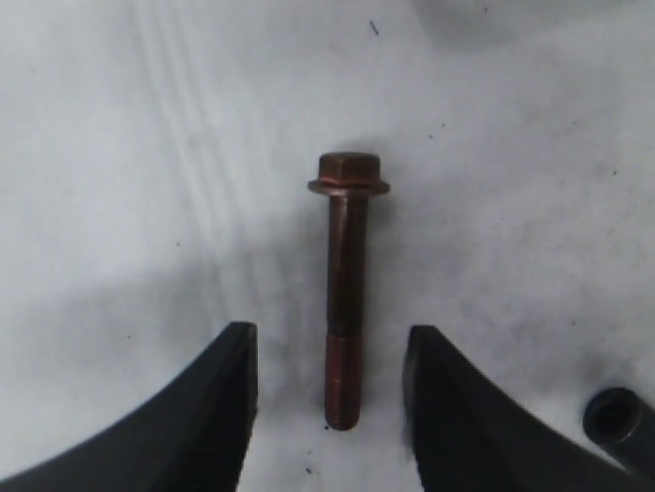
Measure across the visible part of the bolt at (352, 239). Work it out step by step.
Actual span ≈ 6.3 cm
Opposite edges: (346, 152), (363, 383)
Span in pixels = √((363 − 346)² + (383 − 152)²) = 232 px
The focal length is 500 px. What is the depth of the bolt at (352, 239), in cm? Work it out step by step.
Depth = focal length × actual span ÷ span in pixels = 500 × 6.3 ÷ 232 = 13.6 cm
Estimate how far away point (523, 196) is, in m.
0.134
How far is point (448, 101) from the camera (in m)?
0.129
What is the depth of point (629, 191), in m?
0.135
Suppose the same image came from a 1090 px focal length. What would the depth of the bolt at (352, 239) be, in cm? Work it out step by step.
Depth = focal length × actual span ÷ span in pixels = 1090 × 6.3 ÷ 232 = 29.6 cm
